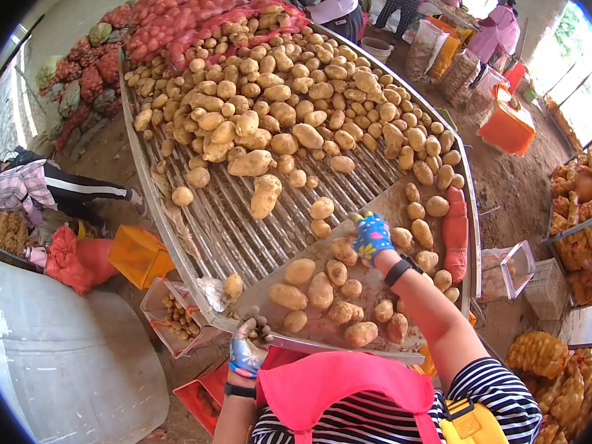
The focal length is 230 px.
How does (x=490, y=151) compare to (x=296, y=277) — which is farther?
(x=490, y=151)

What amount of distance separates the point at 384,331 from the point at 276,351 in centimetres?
33.6

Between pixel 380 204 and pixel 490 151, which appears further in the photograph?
pixel 490 151

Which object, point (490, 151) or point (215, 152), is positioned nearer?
point (215, 152)

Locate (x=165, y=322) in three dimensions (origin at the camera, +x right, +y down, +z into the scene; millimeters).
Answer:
(-586, 445, 818)

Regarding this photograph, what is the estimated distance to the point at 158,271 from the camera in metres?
0.791

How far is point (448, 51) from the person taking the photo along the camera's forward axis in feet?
5.601

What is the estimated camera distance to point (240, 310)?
21.75 inches

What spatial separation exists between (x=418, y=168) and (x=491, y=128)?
2.215 metres

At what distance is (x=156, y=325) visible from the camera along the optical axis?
742 millimetres

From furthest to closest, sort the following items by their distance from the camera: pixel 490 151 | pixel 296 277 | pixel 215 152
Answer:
pixel 490 151, pixel 215 152, pixel 296 277

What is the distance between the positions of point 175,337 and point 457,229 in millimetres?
1159

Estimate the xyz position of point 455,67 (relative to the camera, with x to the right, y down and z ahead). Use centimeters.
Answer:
(165.4, -164.2, 152.3)

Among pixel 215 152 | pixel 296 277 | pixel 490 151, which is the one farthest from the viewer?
pixel 490 151

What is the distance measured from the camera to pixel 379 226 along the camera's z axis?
48.9cm

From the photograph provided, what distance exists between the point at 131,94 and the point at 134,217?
3.386ft

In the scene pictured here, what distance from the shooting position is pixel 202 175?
23.67 inches

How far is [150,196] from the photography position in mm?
576

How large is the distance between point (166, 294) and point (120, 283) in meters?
0.917

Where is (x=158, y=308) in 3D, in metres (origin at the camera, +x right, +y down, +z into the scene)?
(-0.608, 0.380, 0.817)

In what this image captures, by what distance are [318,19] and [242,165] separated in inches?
47.52

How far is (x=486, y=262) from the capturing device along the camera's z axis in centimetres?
92.0

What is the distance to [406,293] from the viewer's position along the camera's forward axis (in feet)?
1.258
